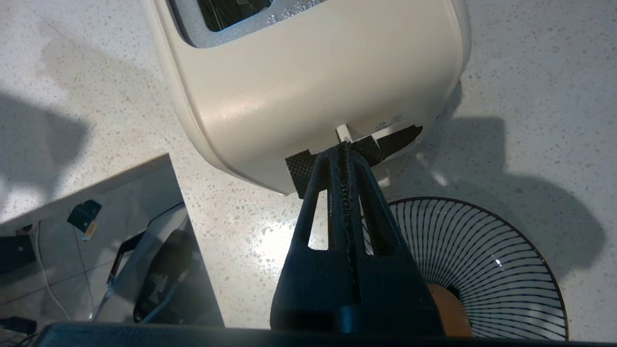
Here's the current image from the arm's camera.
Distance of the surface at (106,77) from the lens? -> approximately 31.3 cm
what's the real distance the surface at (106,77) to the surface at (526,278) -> approximately 41.8 cm
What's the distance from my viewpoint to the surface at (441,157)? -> approximately 27.0 cm
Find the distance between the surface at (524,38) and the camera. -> approximately 26.8 cm
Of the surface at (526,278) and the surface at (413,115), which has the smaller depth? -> the surface at (413,115)
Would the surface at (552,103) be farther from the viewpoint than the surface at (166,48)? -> yes
